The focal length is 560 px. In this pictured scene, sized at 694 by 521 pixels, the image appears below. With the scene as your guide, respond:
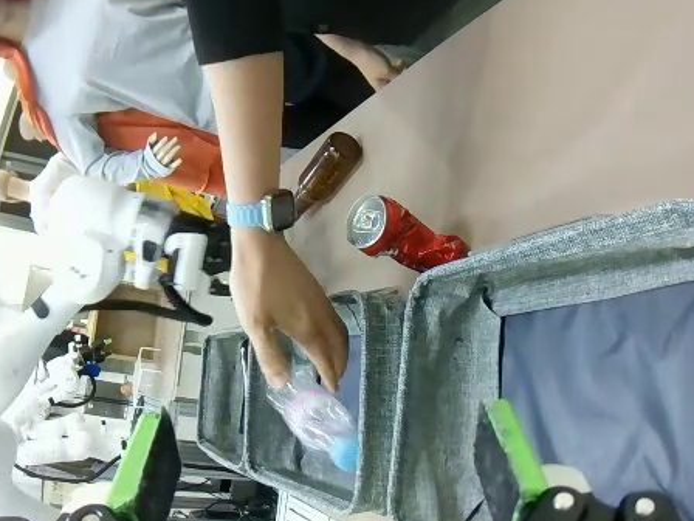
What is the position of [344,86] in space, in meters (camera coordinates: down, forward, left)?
(-0.420, 1.311, 0.002)

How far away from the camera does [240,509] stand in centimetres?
259.0

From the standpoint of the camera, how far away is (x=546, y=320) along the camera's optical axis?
17.03 inches

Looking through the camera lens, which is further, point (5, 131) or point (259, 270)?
point (5, 131)

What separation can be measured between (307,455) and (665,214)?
577 millimetres

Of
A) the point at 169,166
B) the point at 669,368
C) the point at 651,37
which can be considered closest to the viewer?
the point at 669,368

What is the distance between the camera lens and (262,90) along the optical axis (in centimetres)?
50.6

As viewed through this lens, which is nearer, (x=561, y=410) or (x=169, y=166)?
(x=561, y=410)

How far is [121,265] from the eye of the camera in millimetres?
732

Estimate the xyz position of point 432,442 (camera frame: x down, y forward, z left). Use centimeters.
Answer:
(15.8, 46.8, -7.6)

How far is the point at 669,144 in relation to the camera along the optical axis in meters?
0.36

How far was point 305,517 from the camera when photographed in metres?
1.02

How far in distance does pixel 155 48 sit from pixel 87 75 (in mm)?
162

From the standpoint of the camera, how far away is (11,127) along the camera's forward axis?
4846 millimetres

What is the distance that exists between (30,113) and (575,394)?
1.26 m

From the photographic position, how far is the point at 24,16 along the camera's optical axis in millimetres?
1046

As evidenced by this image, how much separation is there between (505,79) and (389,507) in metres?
0.42

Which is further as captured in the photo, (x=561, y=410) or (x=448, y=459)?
(x=448, y=459)

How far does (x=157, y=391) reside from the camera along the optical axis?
2734 mm

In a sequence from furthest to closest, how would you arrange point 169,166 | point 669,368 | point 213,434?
point 169,166 → point 213,434 → point 669,368

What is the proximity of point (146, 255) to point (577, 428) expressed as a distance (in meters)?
0.57

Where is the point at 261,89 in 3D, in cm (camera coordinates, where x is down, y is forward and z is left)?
(-16.1, 50.5, 7.9)

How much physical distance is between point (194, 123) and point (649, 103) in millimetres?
1090
